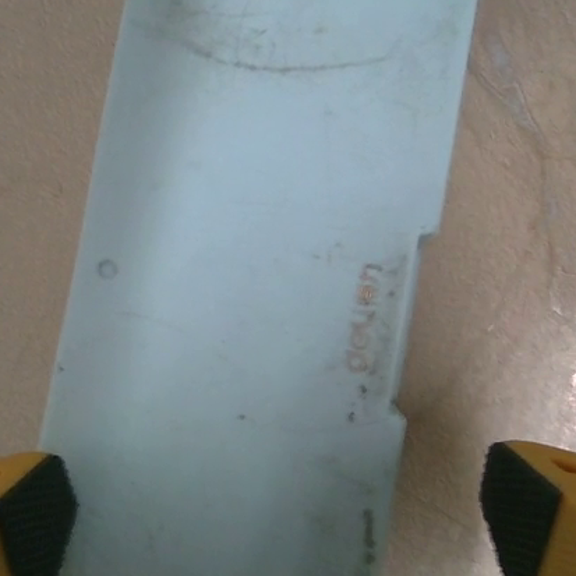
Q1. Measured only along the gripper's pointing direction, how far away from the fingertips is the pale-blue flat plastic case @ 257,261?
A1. About 0.017 meters.

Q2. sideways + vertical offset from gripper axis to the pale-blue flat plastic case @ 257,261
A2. Left 0.002 meters, then up 0.032 meters.

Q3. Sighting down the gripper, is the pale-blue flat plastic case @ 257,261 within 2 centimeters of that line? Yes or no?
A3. No.

